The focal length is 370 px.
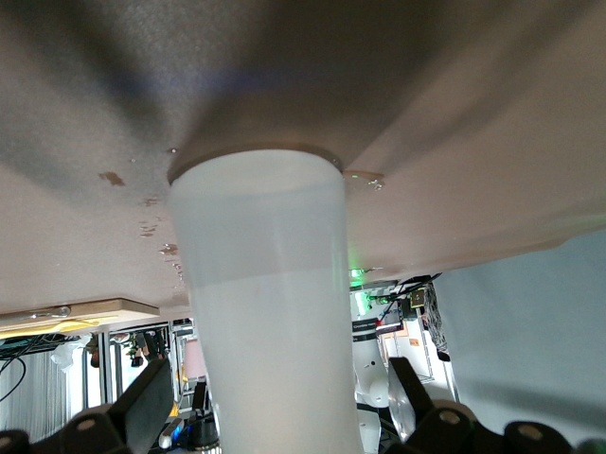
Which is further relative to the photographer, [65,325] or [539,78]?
[65,325]

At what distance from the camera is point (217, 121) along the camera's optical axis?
0.103 m

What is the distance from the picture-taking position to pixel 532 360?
1.569 meters

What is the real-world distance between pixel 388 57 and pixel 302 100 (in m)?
0.025

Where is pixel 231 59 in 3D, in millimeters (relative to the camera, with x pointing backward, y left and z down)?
(-79, 16, -37)

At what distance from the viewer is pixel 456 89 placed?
10.6 centimetres

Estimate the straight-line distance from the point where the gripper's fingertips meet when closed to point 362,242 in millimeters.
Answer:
209

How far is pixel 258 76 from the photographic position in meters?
0.086

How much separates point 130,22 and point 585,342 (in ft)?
5.648

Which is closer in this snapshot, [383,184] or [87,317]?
[383,184]

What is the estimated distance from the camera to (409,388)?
0.121 meters

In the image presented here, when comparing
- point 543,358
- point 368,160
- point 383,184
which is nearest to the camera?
point 368,160

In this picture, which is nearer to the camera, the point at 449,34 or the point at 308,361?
the point at 449,34

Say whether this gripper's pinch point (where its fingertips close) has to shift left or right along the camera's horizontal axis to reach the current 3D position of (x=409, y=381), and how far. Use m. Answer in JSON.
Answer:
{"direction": "right", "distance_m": 0.046}

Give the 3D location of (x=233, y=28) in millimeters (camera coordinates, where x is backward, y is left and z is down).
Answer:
(-71, 14, -39)

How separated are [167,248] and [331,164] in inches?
5.99

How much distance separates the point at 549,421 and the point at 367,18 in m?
1.952

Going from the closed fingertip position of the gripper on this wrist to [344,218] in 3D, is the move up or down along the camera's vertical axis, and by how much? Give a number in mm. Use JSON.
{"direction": "up", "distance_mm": 64}

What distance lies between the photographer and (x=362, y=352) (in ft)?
4.136

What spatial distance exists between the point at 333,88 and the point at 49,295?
40.2cm

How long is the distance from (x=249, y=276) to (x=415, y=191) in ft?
0.407

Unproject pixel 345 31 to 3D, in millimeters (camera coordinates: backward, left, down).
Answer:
(-77, -8, -41)

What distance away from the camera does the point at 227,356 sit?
0.126 m

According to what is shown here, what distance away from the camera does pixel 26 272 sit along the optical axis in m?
0.254

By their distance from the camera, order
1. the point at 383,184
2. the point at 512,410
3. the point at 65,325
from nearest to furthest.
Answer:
the point at 383,184 → the point at 65,325 → the point at 512,410

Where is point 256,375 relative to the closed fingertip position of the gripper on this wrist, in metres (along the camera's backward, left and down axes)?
(0.041, 0.006, -0.010)

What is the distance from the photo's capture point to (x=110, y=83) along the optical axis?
81 millimetres
